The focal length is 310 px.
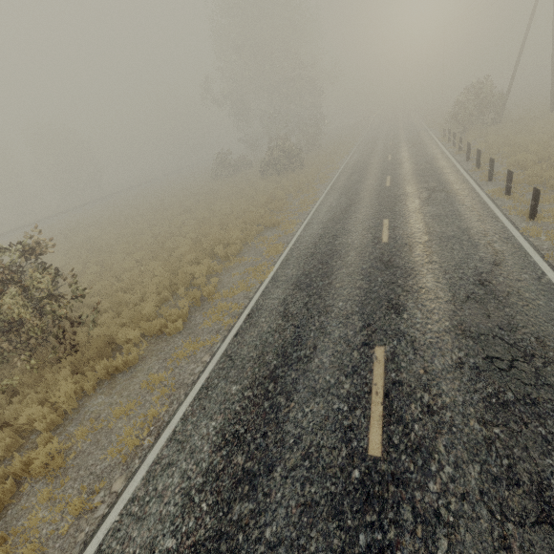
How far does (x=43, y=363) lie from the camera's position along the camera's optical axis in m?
8.04

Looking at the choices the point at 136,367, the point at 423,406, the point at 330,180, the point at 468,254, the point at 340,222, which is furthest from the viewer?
the point at 330,180

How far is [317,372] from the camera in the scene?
579cm

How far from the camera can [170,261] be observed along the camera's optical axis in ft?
46.1

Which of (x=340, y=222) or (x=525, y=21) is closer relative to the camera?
(x=340, y=222)

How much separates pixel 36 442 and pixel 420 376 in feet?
25.3

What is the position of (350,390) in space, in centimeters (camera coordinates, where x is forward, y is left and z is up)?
(522, -127, -197)

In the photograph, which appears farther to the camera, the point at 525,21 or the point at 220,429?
the point at 525,21

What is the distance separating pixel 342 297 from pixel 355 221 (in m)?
5.79

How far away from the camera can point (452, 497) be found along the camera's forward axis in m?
3.52

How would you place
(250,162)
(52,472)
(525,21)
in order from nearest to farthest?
(52,472), (250,162), (525,21)

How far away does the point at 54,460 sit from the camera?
5.50m

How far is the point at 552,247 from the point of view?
8.07m

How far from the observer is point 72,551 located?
423cm

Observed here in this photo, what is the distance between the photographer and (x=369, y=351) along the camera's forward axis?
19.5ft

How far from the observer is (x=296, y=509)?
3802 mm

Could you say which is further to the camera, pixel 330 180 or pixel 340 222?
pixel 330 180

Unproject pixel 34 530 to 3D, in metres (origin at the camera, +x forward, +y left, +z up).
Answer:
(4.57, 3.67, -3.85)

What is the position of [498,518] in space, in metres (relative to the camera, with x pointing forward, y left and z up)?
(3.26, -2.44, -2.66)

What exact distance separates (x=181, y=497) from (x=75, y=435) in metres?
3.31

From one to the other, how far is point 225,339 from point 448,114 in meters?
32.7

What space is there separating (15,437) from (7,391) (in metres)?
2.56

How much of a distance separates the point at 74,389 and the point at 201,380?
3.23 meters
